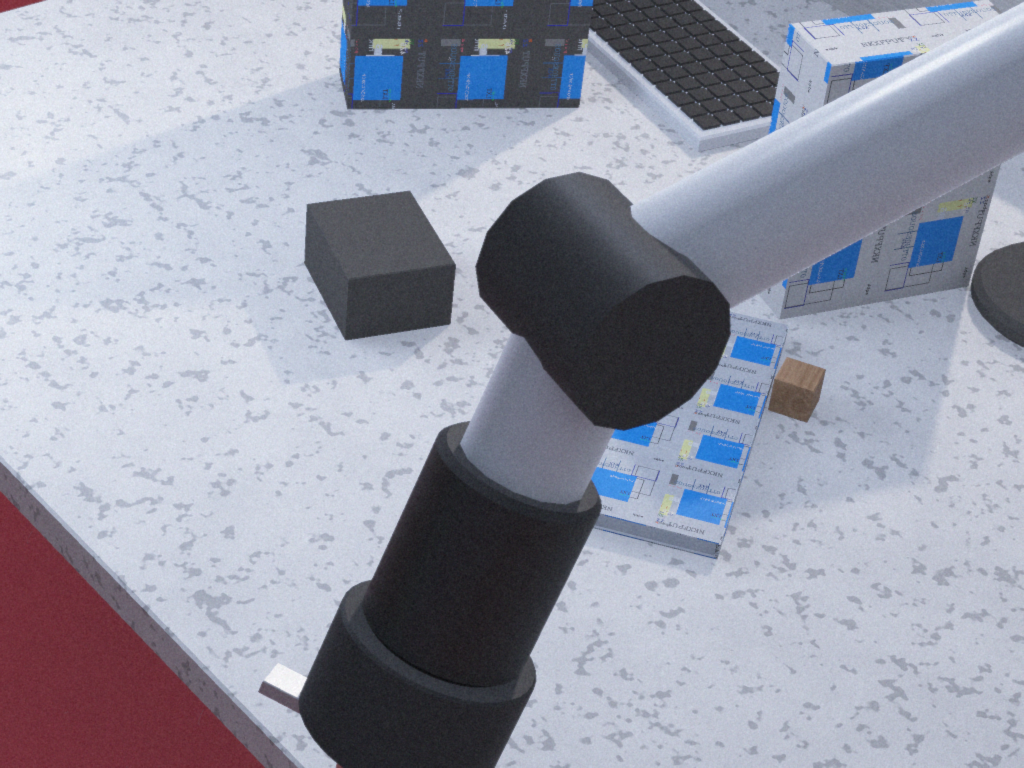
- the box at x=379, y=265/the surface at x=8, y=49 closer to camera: the box at x=379, y=265
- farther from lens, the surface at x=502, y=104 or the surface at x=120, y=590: the surface at x=502, y=104
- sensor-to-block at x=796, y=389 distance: 1.46 m
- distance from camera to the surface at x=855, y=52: 1.46 m
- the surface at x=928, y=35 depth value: 1.48 m
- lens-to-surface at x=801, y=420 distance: 1.47 m
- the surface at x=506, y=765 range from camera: 1.20 m
